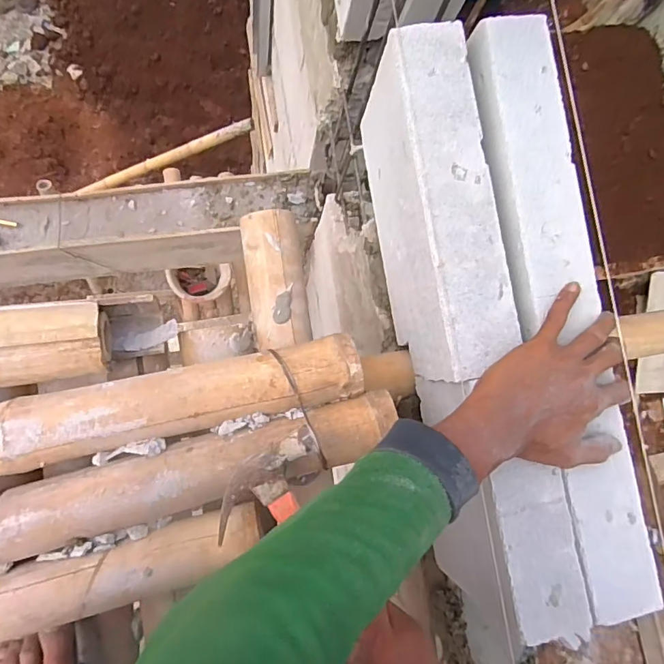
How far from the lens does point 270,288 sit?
21.06 inches

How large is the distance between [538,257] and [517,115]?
143 mm

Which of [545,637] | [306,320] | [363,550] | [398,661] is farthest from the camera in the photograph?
[306,320]

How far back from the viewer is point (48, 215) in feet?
3.34

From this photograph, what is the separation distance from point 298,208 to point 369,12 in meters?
0.55

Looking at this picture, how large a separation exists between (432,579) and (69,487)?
48.5 cm

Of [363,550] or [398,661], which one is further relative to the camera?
[398,661]

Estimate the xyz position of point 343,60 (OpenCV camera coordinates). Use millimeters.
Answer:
(17, -420, 729)

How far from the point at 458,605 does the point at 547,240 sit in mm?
474

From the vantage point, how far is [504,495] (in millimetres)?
434

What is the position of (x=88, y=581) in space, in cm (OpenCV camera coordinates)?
(-21.6, 22.2, 42.0)

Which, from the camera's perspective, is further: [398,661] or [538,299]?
[538,299]

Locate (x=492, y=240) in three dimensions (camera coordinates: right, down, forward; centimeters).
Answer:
(15.5, -8.8, 45.4)

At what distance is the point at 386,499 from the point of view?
29.2 cm

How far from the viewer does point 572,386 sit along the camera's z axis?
412 mm

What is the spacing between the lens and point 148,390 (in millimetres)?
445

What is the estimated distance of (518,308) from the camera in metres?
0.47

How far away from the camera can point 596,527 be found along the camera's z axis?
44.1cm

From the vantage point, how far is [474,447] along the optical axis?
0.36 metres

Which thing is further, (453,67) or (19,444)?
(453,67)

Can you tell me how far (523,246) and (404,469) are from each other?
0.26 meters

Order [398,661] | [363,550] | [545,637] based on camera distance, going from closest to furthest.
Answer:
1. [363,550]
2. [398,661]
3. [545,637]

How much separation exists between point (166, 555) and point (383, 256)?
1.405ft
